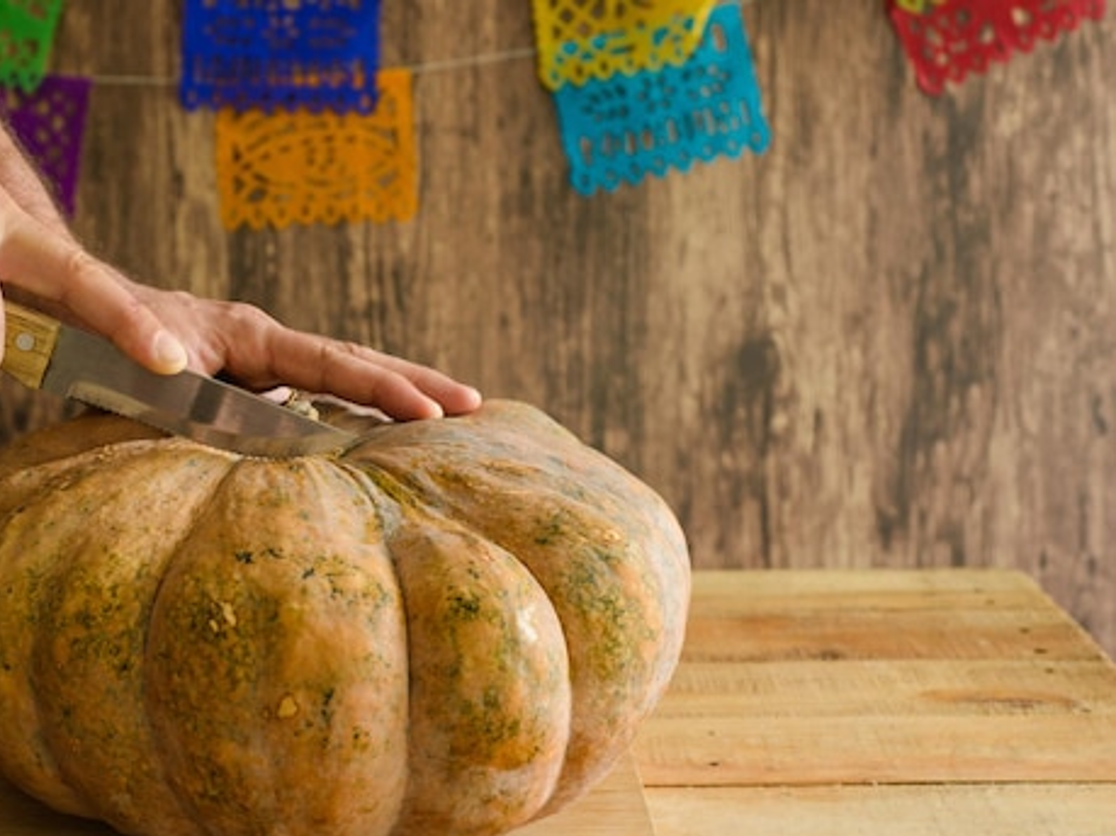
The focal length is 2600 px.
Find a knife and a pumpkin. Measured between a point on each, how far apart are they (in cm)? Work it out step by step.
Knife: at (156, 392), depth ~ 107.6 cm
Pumpkin: at (307, 628), depth ~ 94.8 cm
Gap in the image plane ~ 11.2 cm
Depth gap = 107.6 - 94.8 = 12.8 cm
Straight-line distance = sqrt(gap in the image plane**2 + depth gap**2) = sqrt(11.2**2 + 12.8**2) = 17.0 cm
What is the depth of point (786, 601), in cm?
137.0
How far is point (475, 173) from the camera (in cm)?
160.2
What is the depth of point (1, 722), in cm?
100.1
